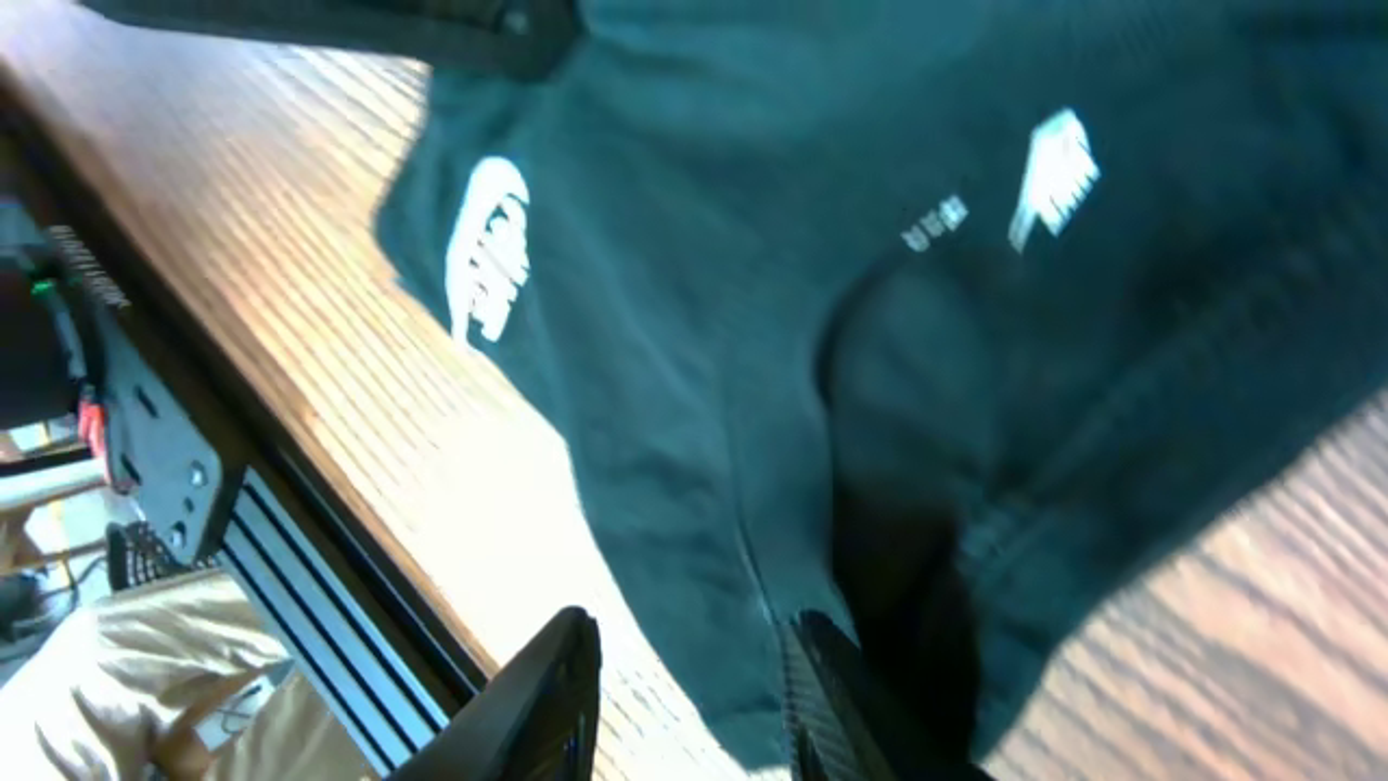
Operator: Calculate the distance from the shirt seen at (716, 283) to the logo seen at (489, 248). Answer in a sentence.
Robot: The 3D distance between the shirt seen at (716, 283) and the logo seen at (489, 248) comes to 6.9 centimeters.
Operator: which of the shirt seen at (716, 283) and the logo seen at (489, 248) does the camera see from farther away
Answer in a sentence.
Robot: Given the shirt seen at (716, 283) and the logo seen at (489, 248), the farther one from the lens is the logo.
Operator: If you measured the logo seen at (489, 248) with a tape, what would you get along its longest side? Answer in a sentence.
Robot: Judging from the image, the logo seen at (489, 248) is about 4.9 centimeters long.
